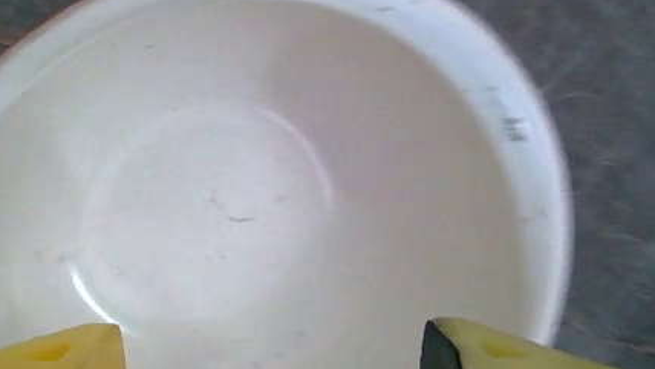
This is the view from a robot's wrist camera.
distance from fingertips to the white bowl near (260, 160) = 5.5 cm
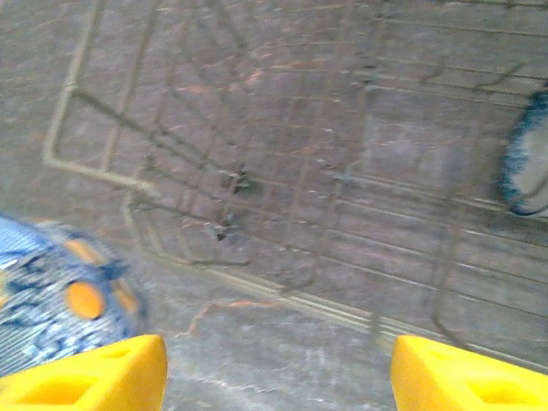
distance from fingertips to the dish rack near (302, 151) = 31.3 cm
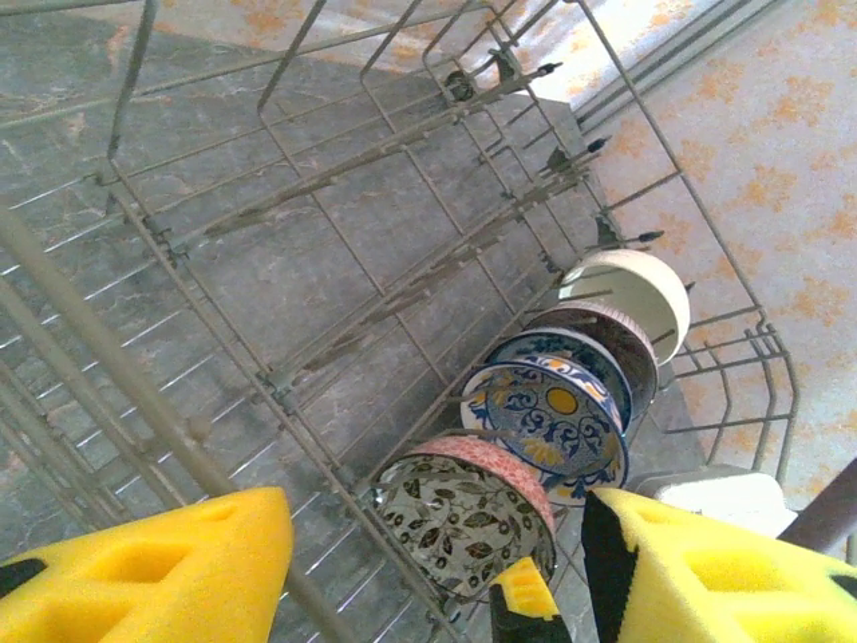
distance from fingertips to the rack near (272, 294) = 30.7 cm
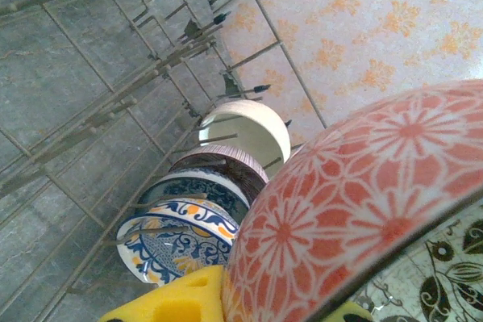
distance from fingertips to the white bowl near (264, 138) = 27.4 cm
